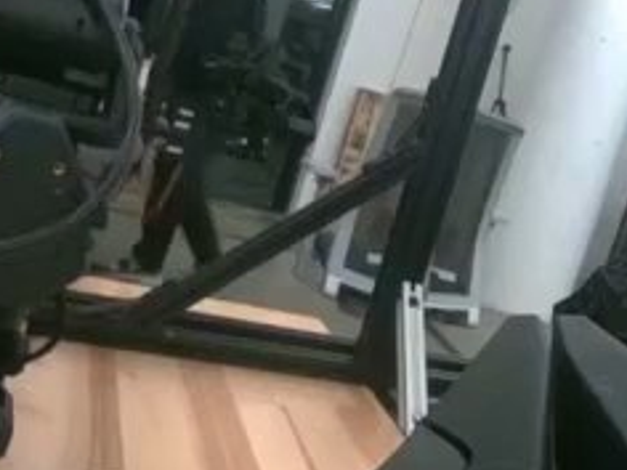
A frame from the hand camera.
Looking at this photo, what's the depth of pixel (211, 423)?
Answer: Roughly 0.67m
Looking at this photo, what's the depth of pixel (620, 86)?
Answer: Roughly 3.88m
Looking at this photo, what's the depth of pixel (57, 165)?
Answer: Roughly 0.38m
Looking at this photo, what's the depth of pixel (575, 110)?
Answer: Roughly 3.94m
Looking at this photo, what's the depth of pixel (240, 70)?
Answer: Roughly 2.37m
